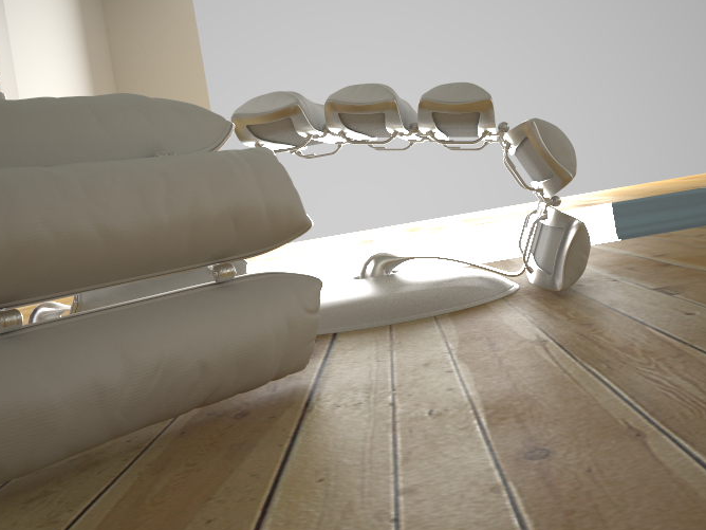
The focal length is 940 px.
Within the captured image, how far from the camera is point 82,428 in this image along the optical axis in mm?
888

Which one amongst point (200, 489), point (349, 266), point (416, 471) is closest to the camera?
point (416, 471)

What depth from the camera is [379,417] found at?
93cm

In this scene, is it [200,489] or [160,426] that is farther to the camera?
[160,426]

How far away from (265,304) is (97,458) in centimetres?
25

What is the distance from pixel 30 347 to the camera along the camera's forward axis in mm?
873

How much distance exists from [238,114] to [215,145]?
39cm

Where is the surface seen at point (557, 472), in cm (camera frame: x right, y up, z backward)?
(14, -14, -67)

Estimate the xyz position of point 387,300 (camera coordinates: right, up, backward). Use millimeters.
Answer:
(60, -62, -1646)

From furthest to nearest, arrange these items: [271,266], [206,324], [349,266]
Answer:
[271,266] > [349,266] > [206,324]

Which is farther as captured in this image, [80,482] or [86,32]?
[86,32]

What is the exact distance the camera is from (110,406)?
91 centimetres

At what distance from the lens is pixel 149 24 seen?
7.50 meters

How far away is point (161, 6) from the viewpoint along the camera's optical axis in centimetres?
749

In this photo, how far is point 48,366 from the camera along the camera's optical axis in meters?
0.86

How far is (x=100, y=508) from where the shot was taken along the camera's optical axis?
0.78m

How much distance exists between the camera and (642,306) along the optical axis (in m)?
1.33

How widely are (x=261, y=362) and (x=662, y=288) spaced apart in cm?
71

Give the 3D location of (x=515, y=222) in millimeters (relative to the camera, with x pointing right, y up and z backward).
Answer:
(779, 204, -4494)

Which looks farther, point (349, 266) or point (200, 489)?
point (349, 266)

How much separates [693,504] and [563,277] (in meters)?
0.98

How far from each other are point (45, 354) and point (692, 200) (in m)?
3.38

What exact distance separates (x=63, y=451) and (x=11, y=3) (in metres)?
5.29
